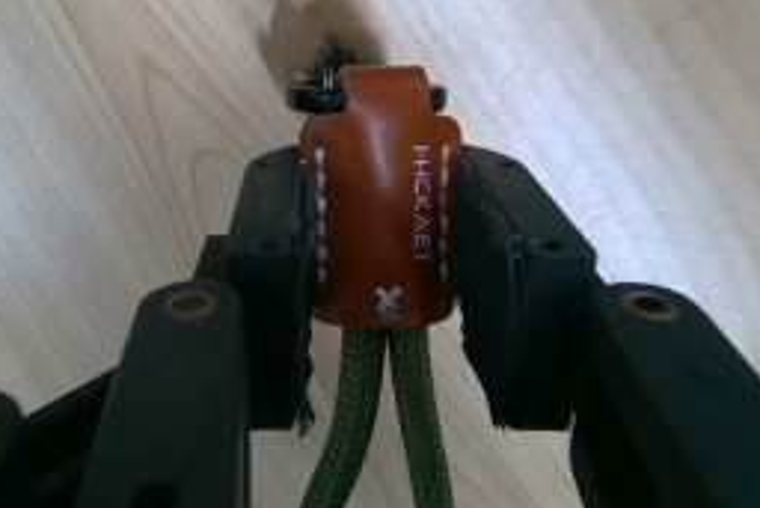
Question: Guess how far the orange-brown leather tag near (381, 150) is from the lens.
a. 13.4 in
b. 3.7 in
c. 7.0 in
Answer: b

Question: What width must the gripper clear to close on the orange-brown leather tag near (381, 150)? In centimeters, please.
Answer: 2.0 cm

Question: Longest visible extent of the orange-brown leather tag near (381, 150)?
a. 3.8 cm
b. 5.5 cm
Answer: a

